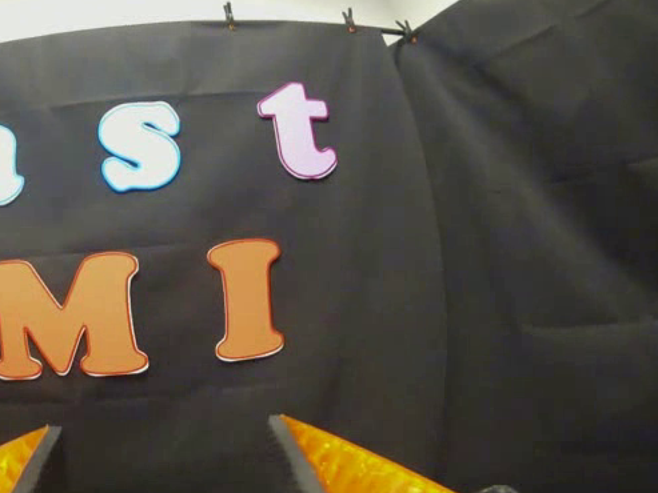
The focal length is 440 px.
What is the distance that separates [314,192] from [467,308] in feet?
1.85

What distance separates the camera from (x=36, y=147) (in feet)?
2.89

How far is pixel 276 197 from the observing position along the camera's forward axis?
1.09 metres

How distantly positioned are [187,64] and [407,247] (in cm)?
83.0

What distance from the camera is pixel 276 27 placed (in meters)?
1.21

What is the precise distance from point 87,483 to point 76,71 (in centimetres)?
128.7

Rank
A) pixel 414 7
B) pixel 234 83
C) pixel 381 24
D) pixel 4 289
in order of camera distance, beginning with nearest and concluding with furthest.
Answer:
1. pixel 4 289
2. pixel 234 83
3. pixel 381 24
4. pixel 414 7

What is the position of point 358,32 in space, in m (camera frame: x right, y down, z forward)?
(0.168, -0.810, 1.330)

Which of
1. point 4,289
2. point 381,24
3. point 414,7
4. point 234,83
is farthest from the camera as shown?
point 414,7

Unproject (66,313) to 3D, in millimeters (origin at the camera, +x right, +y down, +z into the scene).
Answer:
(-590, 182, 856)

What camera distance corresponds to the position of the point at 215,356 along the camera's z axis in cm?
98.7

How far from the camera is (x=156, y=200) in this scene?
97.2 centimetres

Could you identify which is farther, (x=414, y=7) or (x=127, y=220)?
(x=414, y=7)

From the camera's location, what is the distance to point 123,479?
0.87 metres

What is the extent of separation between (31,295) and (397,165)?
105.3 cm

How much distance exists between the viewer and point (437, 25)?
50.80 inches

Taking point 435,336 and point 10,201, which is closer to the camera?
point 10,201

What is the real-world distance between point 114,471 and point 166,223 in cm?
74.2

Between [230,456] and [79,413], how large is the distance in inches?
15.92

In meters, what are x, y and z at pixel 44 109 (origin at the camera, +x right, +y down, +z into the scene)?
(-0.697, -0.426, 0.902)

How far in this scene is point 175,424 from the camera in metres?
0.94

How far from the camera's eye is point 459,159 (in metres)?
1.24

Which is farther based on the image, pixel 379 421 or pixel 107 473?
pixel 379 421
